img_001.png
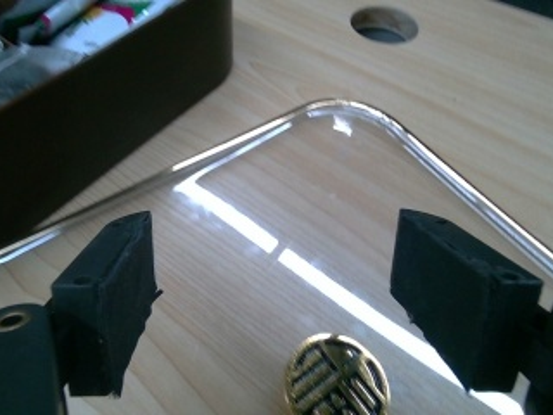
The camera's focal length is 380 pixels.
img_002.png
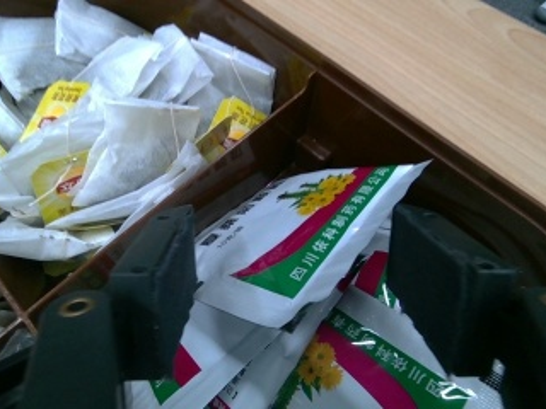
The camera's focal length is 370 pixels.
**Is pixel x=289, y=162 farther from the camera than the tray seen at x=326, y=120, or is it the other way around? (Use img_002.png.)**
pixel x=289, y=162

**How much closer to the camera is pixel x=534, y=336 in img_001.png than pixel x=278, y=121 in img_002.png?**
7.1 centimetres

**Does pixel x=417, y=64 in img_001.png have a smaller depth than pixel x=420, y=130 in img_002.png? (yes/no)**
no

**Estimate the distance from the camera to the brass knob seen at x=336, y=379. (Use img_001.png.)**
~12.0 centimetres

